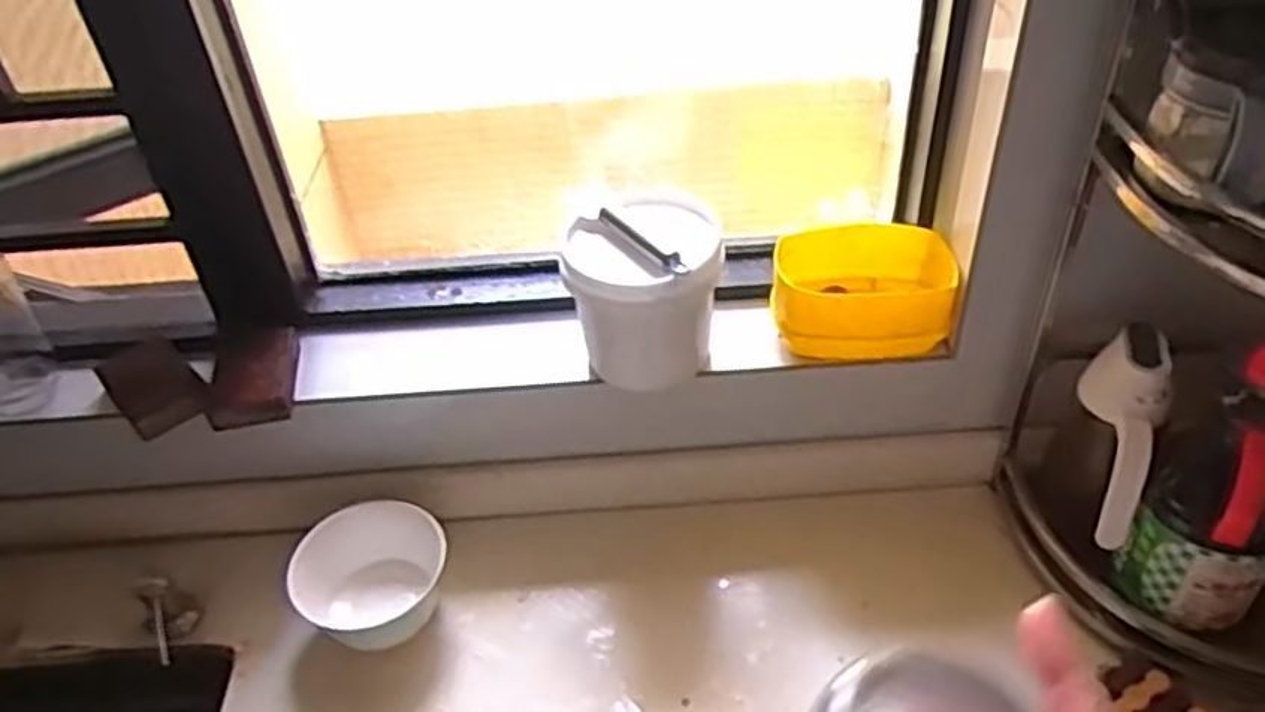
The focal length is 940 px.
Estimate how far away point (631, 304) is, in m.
0.729
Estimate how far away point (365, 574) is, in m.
0.746
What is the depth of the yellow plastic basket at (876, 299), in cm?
80.7
